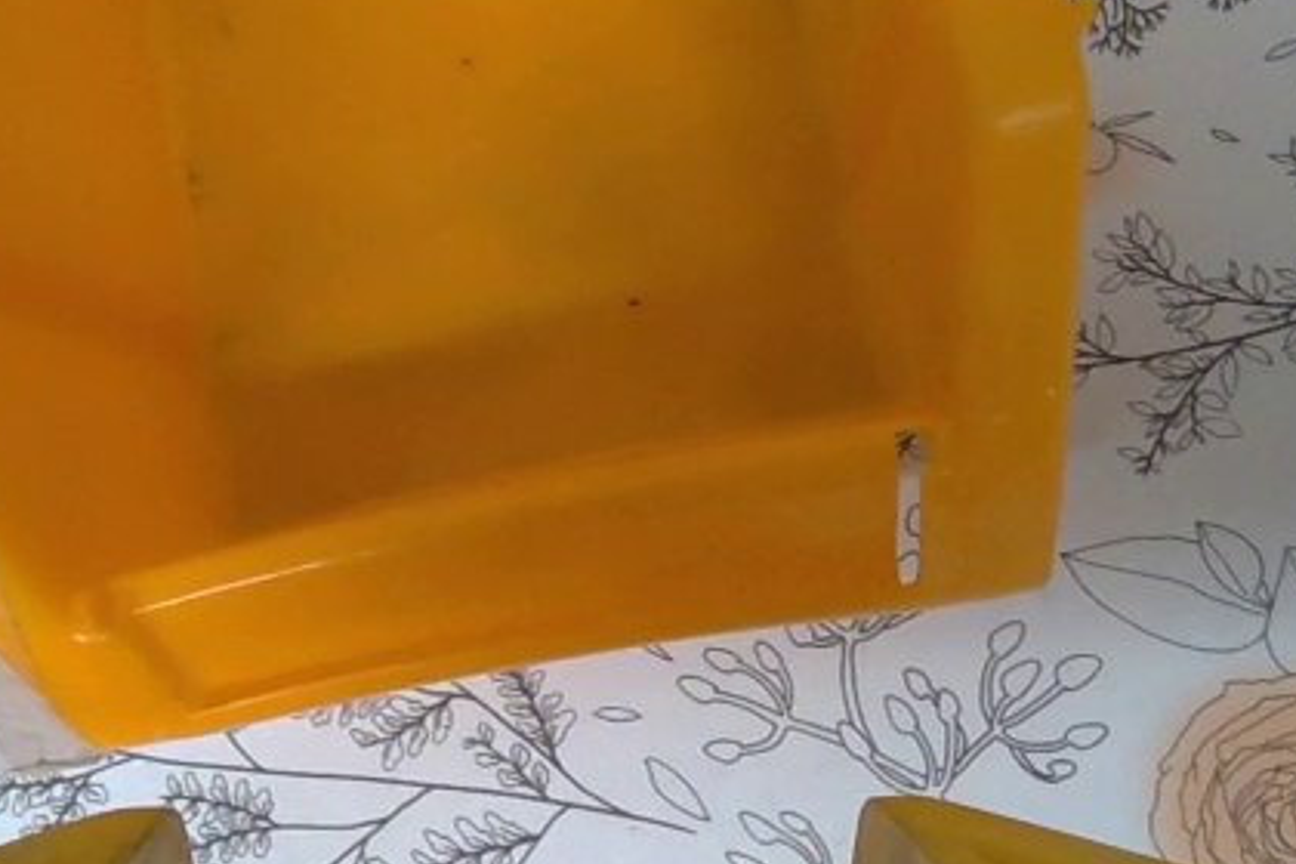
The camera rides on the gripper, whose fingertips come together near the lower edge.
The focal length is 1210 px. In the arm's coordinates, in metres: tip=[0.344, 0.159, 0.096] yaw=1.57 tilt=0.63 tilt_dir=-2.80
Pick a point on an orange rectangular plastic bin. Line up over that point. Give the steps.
Orange rectangular plastic bin: at (353, 248)
Going straight down, the gripper lands at: (655, 731)
Offset right in the image ≈ -0.043 m
Offset up in the image ≈ 0.072 m
Image right, in the arm's axes = (cos(yaw), sin(yaw)) = (cos(1.57), sin(1.57)) = (0.001, 1.000)
Image up, in the arm's axes = (-sin(yaw), cos(yaw)) = (-1.000, 0.001)
Move = offset right × image right + offset up × image up = -0.043 × (0.001, 1.000) + 0.072 × (-1.000, 0.001) = (-0.072, -0.043) m
Goal = tip + move = (0.344, 0.159) + (-0.072, -0.043) = (0.272, 0.116) m
Length of the move = √((-0.072)² + (-0.043)²) = 0.084 m
Lined up to begin with (within 0.02 m)? 0.084 ≥ 0.02, so no
